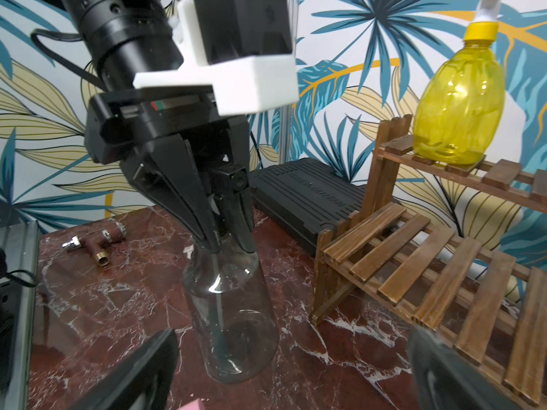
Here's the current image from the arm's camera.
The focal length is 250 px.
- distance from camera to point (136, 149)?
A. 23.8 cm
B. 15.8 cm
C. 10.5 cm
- B
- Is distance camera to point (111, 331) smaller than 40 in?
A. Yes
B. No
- A
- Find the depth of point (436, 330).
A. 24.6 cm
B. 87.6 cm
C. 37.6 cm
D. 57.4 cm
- A
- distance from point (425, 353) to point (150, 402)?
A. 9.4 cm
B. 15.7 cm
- A
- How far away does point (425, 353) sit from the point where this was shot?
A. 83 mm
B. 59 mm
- A
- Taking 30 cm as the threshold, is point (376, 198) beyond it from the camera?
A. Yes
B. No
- A
